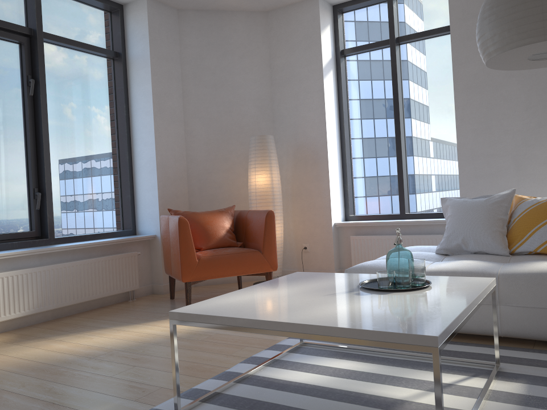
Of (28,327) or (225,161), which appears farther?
(225,161)

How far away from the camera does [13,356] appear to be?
314cm

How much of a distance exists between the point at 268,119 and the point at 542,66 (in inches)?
135

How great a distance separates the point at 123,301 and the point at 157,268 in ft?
1.58

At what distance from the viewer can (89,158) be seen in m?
4.93

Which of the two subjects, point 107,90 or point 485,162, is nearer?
point 485,162

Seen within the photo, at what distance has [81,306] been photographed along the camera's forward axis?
173 inches

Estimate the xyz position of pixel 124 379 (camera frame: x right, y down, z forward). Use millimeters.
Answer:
(-769, 900, 2605)

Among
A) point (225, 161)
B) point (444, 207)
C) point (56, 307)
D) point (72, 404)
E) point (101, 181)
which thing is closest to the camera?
point (72, 404)

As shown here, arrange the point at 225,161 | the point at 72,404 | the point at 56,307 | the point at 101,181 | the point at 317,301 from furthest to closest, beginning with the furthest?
the point at 225,161
the point at 101,181
the point at 56,307
the point at 72,404
the point at 317,301

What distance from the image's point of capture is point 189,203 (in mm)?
5437

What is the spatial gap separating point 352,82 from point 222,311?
13.7 feet

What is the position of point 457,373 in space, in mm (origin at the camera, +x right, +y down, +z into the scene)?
(868, 793, 2393)

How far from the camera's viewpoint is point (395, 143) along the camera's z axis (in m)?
5.27

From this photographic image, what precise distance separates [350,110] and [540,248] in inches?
116

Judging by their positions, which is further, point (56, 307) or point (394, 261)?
point (56, 307)

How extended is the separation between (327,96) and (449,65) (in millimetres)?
1261

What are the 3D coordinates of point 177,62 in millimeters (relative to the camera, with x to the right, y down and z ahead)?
(-1026, -1532, 5388)

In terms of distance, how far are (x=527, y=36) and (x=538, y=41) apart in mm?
50

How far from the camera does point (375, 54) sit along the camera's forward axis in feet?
17.9

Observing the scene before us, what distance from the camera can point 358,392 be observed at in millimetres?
2227

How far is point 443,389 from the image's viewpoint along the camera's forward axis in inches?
87.1

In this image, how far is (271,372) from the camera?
255 cm
